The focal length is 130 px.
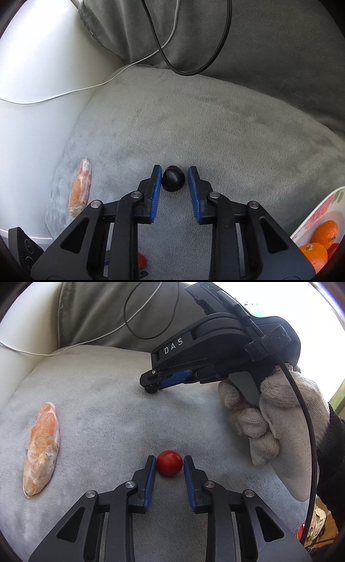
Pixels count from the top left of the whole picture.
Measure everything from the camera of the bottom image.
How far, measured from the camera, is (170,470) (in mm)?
113

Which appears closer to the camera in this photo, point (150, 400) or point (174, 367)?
point (174, 367)

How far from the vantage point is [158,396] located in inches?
7.19

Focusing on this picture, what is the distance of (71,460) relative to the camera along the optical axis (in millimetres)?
94

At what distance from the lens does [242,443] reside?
0.580 ft

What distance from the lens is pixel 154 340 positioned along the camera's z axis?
0.256 m

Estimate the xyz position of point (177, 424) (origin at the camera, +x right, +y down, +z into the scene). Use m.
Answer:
(0.009, -0.002, 0.163)

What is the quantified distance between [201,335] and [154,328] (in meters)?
0.228

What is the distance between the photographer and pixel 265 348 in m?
0.054

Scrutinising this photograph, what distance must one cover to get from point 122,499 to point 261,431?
4.24 inches

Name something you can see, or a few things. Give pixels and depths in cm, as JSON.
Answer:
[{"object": "small round red cherry tomato", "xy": [170, 463], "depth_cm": 11.3}]

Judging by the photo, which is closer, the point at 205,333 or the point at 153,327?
the point at 205,333

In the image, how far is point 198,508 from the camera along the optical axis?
0.210ft

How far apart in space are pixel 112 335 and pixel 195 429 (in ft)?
0.887

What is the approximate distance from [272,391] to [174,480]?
0.362ft

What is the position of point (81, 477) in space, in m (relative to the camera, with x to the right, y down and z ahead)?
(-0.076, 0.045, 0.089)

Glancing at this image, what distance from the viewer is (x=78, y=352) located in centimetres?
19.2
